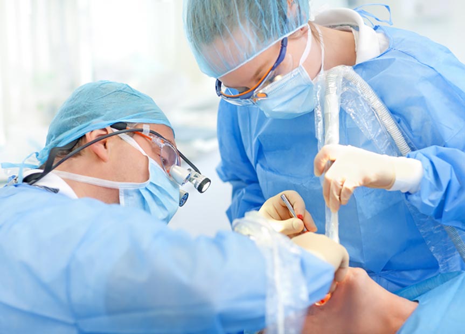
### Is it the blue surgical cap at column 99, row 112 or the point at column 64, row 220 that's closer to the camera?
Going with the point at column 64, row 220.

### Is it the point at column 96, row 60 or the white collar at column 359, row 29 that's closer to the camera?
Going with the white collar at column 359, row 29.

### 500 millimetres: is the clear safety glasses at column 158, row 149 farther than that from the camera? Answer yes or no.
Yes.

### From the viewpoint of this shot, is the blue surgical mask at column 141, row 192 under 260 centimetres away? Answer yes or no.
Yes.

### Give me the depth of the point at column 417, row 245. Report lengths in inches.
Looks like 42.2 inches.

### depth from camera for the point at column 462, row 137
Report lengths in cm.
Roughly 99.9 centimetres from the viewpoint.

